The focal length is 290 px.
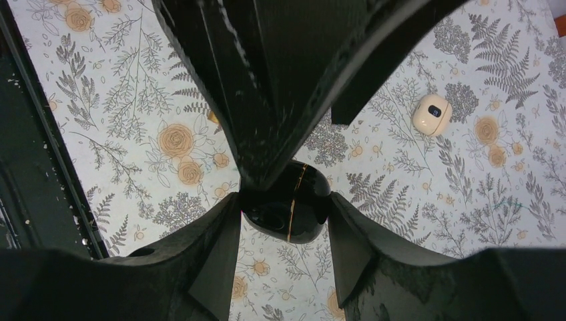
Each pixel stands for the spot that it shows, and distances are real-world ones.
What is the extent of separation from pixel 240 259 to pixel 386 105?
274 mm

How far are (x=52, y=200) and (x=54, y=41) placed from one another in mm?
179

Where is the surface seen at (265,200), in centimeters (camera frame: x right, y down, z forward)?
(-0.9, 1.7, 13.0)

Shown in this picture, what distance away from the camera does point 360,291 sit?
0.080 m

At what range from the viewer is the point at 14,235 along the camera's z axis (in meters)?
0.306

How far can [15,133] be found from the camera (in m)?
0.310

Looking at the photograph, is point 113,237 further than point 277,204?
Yes

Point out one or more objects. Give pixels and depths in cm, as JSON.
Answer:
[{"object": "cream pebble", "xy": [432, 113], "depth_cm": 37.4}, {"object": "floral cloth", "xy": [468, 200], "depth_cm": 40.5}, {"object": "charging case", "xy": [288, 216], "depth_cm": 12.9}]

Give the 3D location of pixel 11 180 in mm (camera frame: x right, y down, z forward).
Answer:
(-297, 18, 308)

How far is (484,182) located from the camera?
41.1cm

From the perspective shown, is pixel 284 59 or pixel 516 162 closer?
pixel 284 59

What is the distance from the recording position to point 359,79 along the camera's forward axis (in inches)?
6.80

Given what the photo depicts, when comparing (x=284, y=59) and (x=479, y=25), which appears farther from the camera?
(x=479, y=25)

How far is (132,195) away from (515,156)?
52.6 centimetres

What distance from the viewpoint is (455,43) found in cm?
41.1

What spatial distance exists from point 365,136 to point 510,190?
240mm

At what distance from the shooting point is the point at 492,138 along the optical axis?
416 millimetres

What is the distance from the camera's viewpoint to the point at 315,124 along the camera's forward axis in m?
0.096
